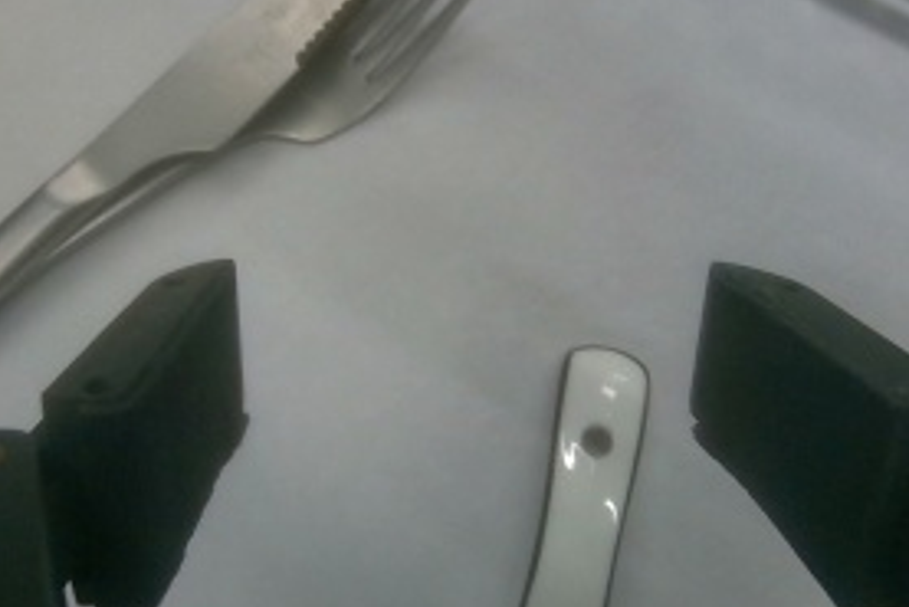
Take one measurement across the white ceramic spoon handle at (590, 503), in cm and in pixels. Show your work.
Physical span ≈ 1.5 cm
Edge pixels: (549, 496), (624, 510)
Span in pixels = √((624 − 549)² + (510 − 496)²) = 76 px
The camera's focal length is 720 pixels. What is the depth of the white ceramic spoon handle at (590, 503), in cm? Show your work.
Distance = focal length × physical span ÷ span in pixels = 720 × 1.5 ÷ 76 = 14.2 cm
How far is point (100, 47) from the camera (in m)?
0.18
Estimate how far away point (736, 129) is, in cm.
15.9
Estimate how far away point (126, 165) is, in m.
0.15
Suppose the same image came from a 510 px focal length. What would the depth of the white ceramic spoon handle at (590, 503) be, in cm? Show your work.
Distance = focal length × physical span ÷ span in pixels = 510 × 1.5 ÷ 76 = 10.1 cm
